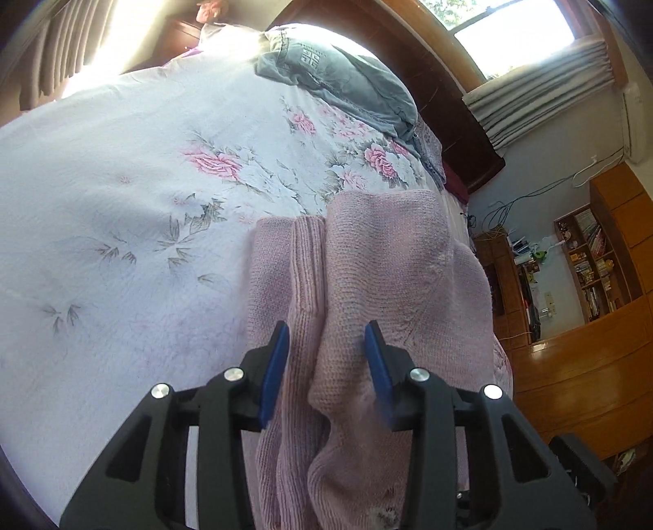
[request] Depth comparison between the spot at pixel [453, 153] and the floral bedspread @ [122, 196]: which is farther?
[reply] the spot at pixel [453, 153]
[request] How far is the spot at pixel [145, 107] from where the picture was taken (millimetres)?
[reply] Its depth is about 270 mm.
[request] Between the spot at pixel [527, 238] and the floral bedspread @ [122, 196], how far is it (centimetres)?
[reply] About 306.4 cm apart.
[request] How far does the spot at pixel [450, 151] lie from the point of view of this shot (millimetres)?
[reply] The camera is 1450 mm from the spot at pixel [450, 151].
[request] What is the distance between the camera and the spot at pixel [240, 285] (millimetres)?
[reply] Estimated at 188 mm.
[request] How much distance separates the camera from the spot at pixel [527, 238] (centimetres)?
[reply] It's 210.4 cm away.
